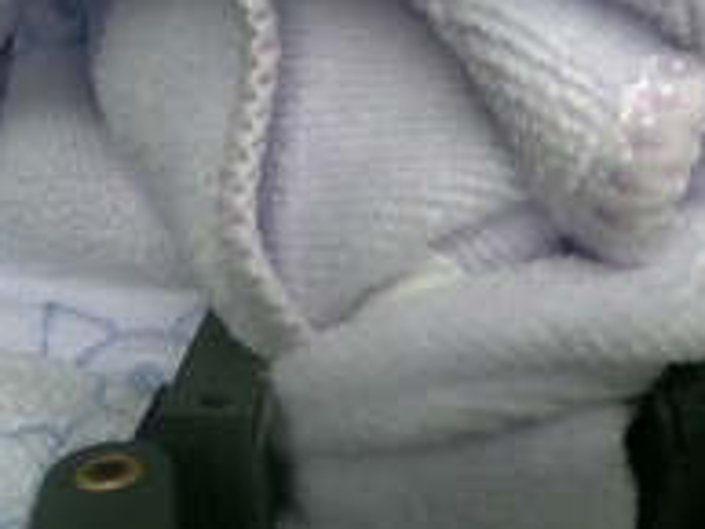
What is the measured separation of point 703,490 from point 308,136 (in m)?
0.051

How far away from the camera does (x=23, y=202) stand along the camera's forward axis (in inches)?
3.63

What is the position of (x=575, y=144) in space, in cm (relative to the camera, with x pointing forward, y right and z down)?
(6.6, 1.8, -1.0)

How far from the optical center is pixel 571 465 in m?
0.077

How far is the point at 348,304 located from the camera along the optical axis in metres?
0.080

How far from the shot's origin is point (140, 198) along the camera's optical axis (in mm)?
90

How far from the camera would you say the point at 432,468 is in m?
0.078

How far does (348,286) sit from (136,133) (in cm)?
2.8

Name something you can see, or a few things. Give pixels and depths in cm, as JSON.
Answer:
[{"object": "lavender towel", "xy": [458, 217], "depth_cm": 7.4}]

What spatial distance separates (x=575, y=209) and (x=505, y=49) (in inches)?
0.59

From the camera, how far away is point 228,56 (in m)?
0.077

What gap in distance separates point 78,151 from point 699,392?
7.1 cm

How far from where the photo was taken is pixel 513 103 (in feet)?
0.223

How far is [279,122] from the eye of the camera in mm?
79

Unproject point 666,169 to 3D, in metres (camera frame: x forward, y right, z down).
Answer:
(0.065, 0.026, -0.008)
